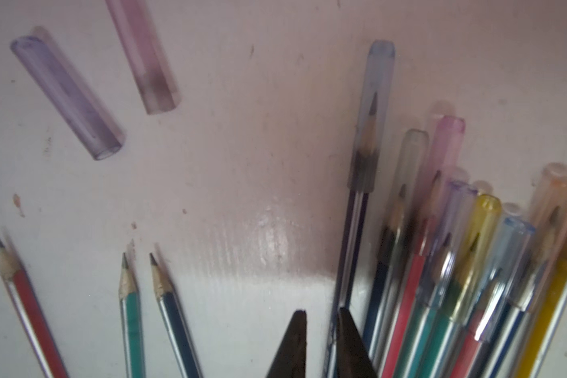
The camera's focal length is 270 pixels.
Relative to the camera, the red pencil located at (13, 275) sits at a depth of 13.3 cm.
The forward offset of the green pencil located at (128, 290) from the gripper's fingertips along the approach axis is 2.7 cm.
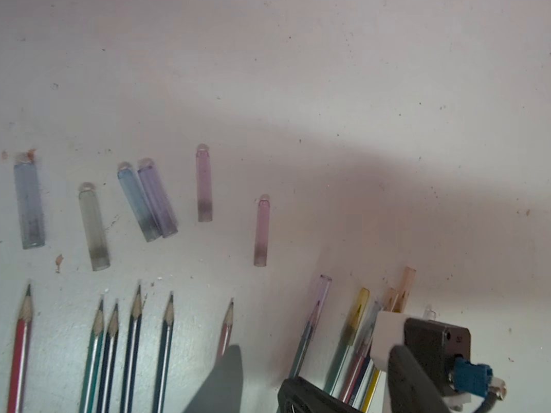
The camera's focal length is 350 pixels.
Relative to the camera, the teal pencil located at (95, 345) sits at a depth of 22.1 cm.
The forward offset of the red pencil located at (23, 330) from the gripper's fingertips along the approach axis is 8.0 cm.
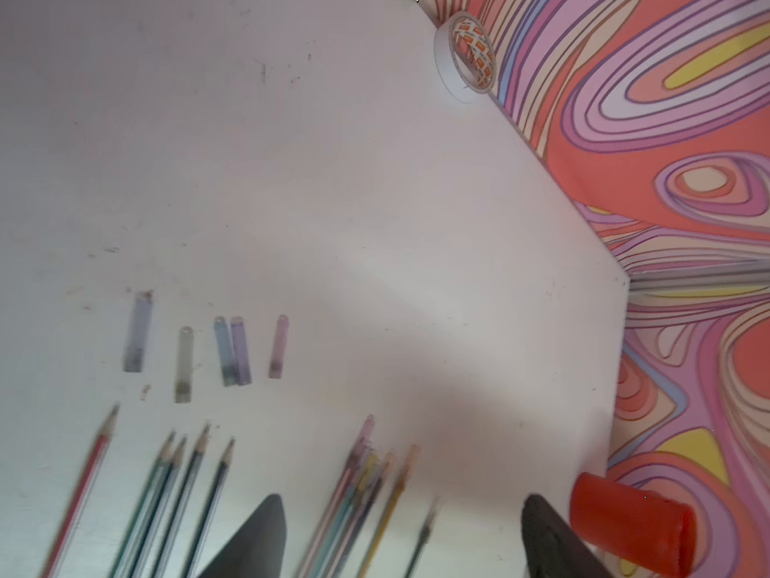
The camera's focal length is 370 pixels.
Relative to the camera, the bare red pencil located at (54, 554) sits at a depth of 22.7 cm.
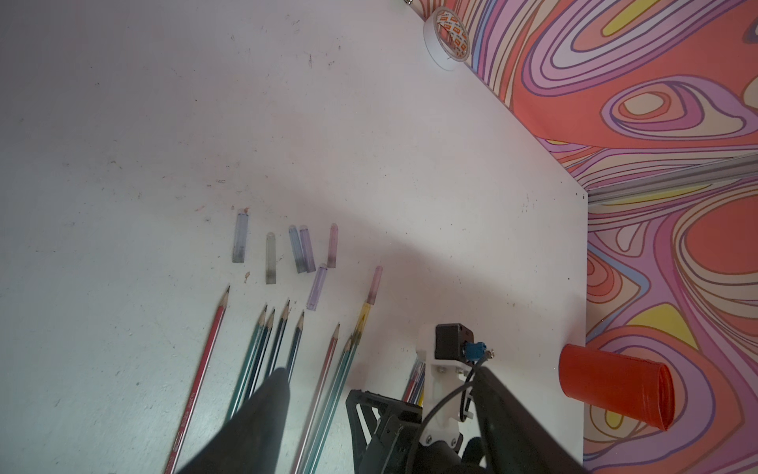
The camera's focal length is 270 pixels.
Relative to the camera, the red pencil located at (222, 305) sits at a depth of 25.2 cm.
